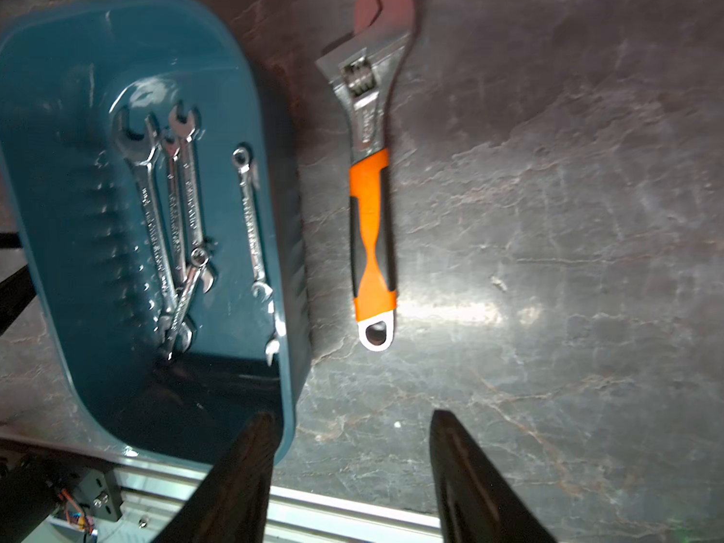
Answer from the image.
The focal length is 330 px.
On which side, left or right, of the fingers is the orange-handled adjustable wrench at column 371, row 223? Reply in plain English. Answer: My answer: right.
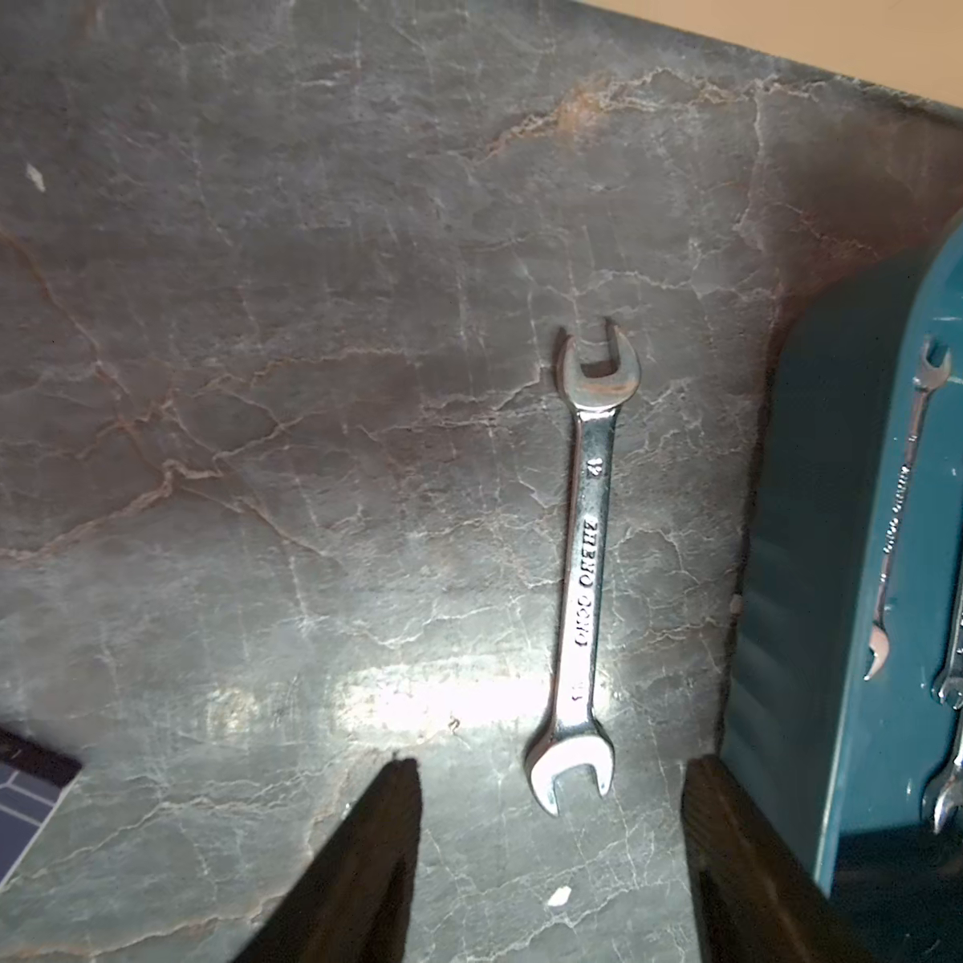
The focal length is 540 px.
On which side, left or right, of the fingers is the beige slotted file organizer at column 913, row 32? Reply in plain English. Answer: My answer: right.
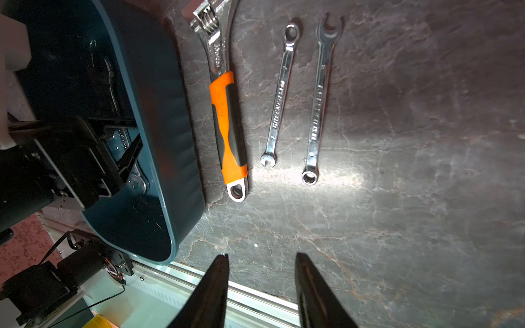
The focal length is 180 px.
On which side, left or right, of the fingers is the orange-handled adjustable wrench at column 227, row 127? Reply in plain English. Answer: My answer: left.
